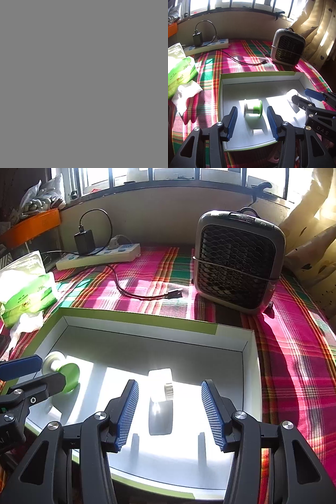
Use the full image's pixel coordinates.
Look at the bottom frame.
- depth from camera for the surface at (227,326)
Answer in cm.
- about 15.1 cm
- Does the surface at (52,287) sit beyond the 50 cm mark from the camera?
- nope
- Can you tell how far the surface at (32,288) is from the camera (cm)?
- about 23.5 cm
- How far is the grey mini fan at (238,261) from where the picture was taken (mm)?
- about 170 mm
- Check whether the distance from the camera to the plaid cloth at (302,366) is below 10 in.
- yep
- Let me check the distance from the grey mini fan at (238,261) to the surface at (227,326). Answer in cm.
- about 8.7 cm
